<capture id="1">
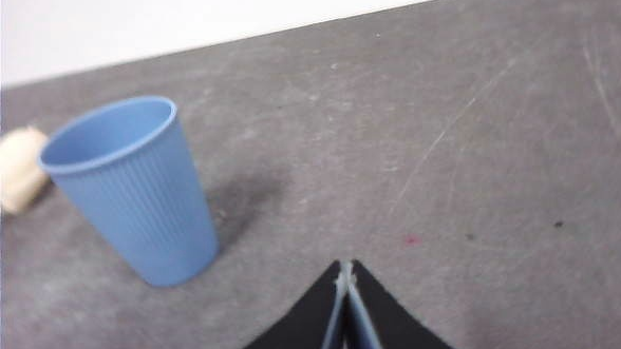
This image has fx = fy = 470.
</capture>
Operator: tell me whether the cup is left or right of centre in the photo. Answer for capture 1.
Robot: Left.
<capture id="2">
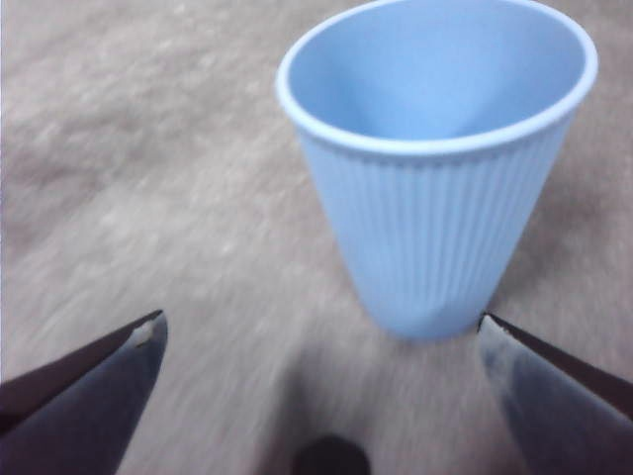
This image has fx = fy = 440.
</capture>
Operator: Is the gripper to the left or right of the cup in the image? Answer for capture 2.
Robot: Left.
